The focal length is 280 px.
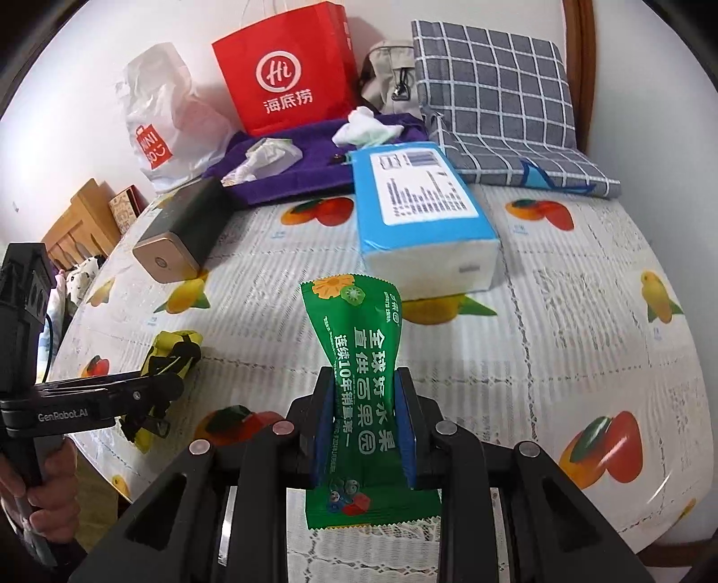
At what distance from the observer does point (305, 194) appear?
317 millimetres

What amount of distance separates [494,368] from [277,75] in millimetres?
535

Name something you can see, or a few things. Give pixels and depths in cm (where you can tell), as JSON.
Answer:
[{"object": "red paper bag", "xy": [287, 72]}, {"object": "green snack packet", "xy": [363, 354], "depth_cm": 11.9}, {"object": "grey checked cushion", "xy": [493, 80]}, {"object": "purple cloth", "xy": [313, 165]}, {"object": "pouch", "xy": [172, 345], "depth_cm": 16.8}, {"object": "blue tissue pack", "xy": [422, 215], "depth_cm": 17.0}]

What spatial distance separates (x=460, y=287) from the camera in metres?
0.19

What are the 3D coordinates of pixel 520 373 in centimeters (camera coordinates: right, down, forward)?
(10.1, 4.4, 15.5)

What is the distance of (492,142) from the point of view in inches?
12.61

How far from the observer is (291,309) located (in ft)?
0.71

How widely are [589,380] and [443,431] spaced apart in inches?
5.83

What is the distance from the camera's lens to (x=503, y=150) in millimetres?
298

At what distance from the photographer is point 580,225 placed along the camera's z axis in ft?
0.74

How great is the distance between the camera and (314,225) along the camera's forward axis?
0.912 feet

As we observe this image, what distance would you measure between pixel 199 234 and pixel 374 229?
0.697 feet

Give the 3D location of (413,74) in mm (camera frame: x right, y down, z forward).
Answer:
(80, -382, 334)

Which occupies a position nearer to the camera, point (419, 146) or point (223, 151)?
point (419, 146)

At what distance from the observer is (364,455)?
3.75 inches

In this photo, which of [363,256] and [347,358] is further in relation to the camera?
[363,256]

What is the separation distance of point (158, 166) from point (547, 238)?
665 millimetres

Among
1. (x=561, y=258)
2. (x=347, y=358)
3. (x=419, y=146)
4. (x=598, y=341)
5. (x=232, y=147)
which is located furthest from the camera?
(x=232, y=147)
